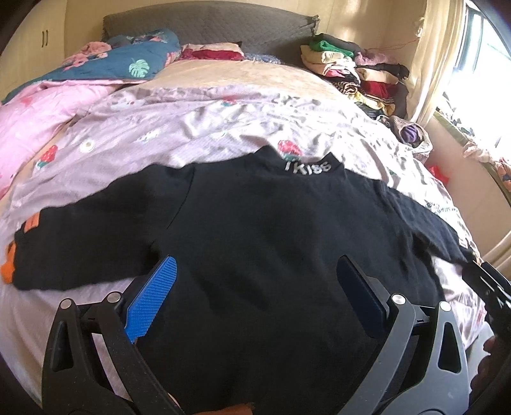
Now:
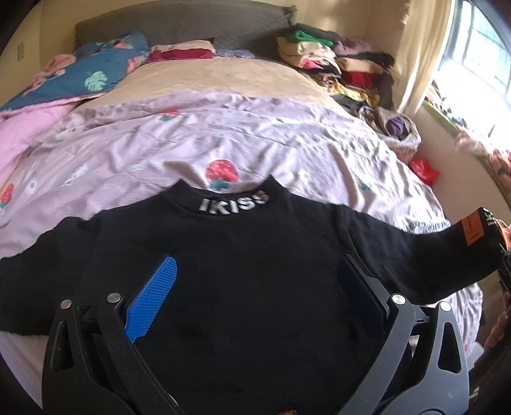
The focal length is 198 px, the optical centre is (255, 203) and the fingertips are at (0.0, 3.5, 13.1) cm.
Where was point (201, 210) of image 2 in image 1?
[286, 169]
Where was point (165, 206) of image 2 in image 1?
[258, 164]
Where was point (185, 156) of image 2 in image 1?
[257, 133]
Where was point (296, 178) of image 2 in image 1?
[344, 160]
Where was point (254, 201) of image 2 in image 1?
[321, 168]
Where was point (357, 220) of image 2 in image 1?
[390, 191]
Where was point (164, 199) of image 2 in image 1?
[256, 158]
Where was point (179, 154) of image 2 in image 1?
[251, 131]
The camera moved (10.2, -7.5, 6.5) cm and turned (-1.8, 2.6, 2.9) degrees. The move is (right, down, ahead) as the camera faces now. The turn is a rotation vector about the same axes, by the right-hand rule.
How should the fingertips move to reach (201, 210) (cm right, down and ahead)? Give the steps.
Same point in image 1: (286, 169)
Lens distortion: small
Corrected for the turn = (286, 169) rotated by (1.8, -2.6, -2.9) degrees = (275, 161)
Disparity in x = 275 - 201 = 74 px
Pixels from centre = 275 - 255 = 20 px
Depth = (focal length * move right - pixels from centre * move ahead) / disparity = (198 * 10.2 - 20 * 6.5) / 74 = (2019.6 - 130) / 74 = 1889.6 / 74 = 25.5 cm
Right of the camera ≈ -7.2 cm
Down from the camera ≈ 0.9 cm
Offset = (right, down, depth) - fingertips = (-7.2, 0.9, 25.5) - (0.0, 3.5, 13.1) = (-7.2, -2.6, 12.4) cm
Between the fingers? no
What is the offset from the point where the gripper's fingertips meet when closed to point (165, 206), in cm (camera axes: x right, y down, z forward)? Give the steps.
Same point in image 1: (258, 164)
Lens distortion: too large to triangulate
Estimated depth ≈ 23.6 cm
Right of the camera ≈ -11.5 cm
Down from the camera ≈ 0.4 cm
Offset = (right, down, depth) - fingertips = (-11.5, 0.4, 23.6) - (0.0, 3.5, 13.1) = (-11.5, -3.1, 10.5) cm
Between the fingers? no
